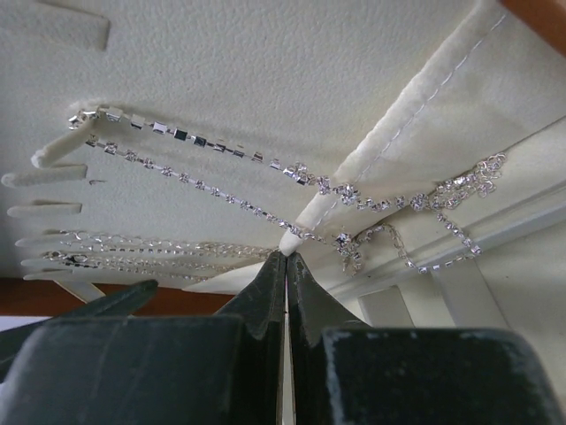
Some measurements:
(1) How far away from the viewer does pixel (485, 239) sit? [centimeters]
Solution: I'd say 11.8 centimeters.
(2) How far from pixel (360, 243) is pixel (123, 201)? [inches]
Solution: Around 3.6 inches.
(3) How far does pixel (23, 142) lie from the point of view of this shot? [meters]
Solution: About 0.086 meters from the camera.
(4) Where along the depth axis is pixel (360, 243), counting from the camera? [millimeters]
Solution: It's roughly 145 millimeters from the lens.
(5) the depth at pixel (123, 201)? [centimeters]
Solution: It's 11.6 centimeters away.
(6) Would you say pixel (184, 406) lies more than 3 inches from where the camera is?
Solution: No.
